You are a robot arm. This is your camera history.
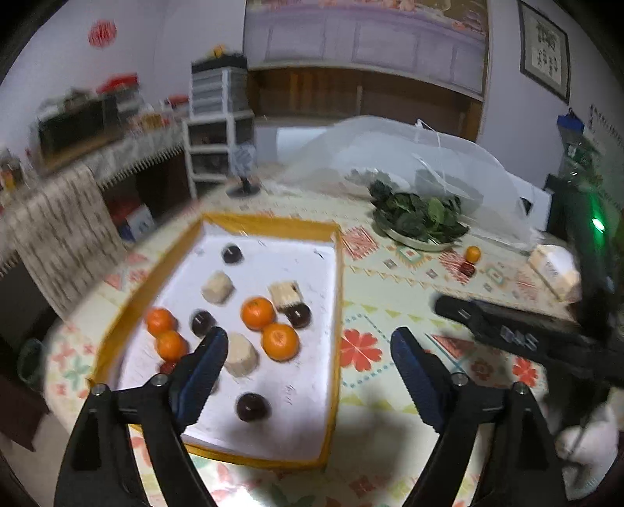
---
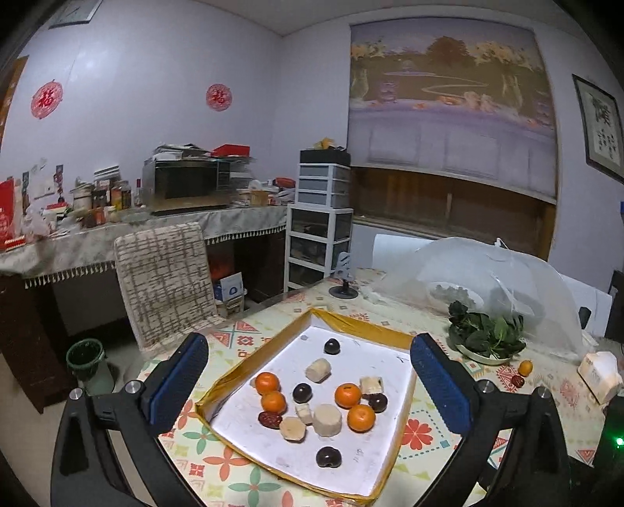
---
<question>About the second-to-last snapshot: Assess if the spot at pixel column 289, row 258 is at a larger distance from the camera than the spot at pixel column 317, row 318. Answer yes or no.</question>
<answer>Yes.</answer>
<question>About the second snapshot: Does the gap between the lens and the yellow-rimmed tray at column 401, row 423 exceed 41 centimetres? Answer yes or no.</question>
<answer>No.</answer>
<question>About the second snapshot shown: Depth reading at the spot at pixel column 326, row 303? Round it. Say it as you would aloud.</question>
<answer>Sixty centimetres.</answer>
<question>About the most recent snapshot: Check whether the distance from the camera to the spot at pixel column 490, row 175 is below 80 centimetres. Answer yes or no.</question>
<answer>No.</answer>
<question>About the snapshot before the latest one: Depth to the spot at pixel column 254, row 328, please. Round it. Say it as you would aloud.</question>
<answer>Twenty-four centimetres.</answer>
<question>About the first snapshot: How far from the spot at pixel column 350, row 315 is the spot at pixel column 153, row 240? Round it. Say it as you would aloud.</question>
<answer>Thirty-seven centimetres.</answer>
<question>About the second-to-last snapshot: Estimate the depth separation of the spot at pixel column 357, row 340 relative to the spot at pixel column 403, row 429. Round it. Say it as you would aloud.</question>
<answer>Eight centimetres.</answer>
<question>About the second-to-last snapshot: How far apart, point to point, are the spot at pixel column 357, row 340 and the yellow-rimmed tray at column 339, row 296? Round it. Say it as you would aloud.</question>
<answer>Five centimetres.</answer>
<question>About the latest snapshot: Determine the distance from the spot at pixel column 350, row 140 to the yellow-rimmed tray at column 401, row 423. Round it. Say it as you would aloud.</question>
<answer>One hundred seventy-eight centimetres.</answer>
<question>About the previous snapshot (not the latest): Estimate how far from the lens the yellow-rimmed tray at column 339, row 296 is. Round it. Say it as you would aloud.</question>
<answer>Twenty-six centimetres.</answer>
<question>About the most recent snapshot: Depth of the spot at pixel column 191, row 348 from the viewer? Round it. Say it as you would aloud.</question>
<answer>Nine centimetres.</answer>
